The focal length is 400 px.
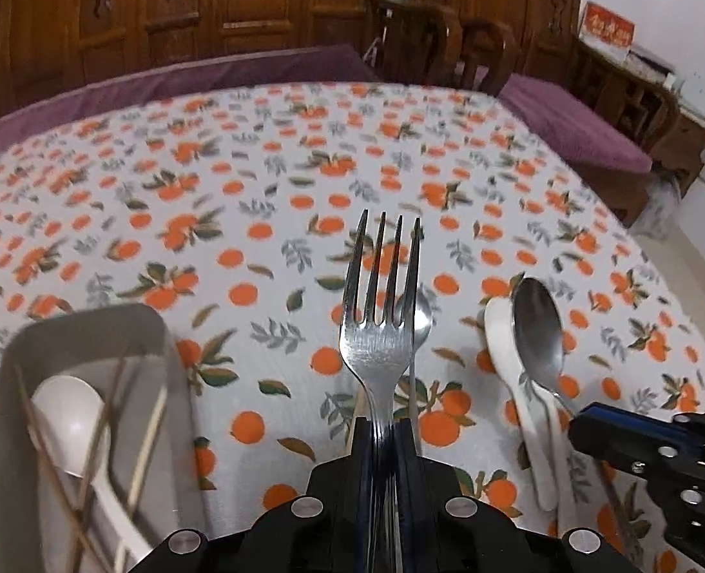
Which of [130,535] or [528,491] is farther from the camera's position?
[528,491]

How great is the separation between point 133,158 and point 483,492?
0.479m

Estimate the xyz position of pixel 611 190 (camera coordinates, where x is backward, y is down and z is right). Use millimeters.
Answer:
(-945, -300, 733)

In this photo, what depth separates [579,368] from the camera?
0.274 meters

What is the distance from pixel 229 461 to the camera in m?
0.206

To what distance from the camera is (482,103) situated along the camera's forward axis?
0.617m

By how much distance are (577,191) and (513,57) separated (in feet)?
1.300

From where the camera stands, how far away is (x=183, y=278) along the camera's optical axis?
29.1cm

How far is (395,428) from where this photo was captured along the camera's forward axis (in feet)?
0.361

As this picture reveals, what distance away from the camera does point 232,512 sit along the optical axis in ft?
0.611

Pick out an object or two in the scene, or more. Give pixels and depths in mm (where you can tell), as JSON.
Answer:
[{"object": "white spoon", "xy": [69, 422], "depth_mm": 183}, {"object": "tray", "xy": [8, 474]}, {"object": "metal fork", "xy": [377, 350], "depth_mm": 137}]

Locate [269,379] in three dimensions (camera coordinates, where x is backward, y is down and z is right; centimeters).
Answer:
(-24.4, 5.8, -5.3)

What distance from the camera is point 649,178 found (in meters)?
0.953

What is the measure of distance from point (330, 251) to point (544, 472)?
232mm

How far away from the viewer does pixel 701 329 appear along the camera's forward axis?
1.028 meters

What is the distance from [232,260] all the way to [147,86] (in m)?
0.841

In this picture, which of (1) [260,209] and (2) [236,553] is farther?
(1) [260,209]

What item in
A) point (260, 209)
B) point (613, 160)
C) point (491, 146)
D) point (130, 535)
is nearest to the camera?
point (130, 535)
